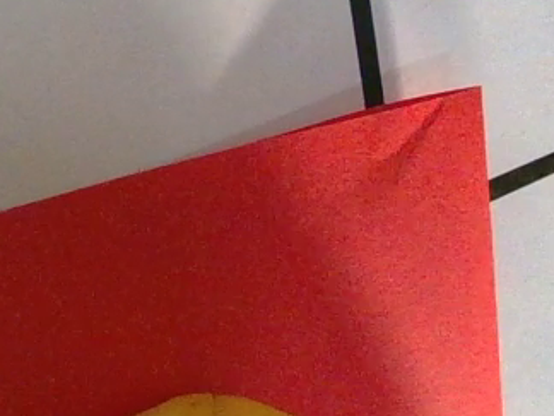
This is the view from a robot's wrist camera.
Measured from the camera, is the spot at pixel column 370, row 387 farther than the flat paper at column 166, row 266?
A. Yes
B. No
A.
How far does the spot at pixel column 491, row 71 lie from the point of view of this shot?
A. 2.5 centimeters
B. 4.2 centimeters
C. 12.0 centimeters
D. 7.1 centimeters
C.
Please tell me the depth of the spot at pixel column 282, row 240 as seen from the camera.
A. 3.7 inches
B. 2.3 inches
A.
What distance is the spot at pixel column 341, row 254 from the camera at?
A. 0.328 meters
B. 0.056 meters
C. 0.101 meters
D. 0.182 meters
C.
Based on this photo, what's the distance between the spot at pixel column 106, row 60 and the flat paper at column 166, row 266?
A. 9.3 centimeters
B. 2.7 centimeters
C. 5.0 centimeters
B.
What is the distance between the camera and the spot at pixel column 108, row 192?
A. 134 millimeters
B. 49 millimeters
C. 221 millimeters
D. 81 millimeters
D.
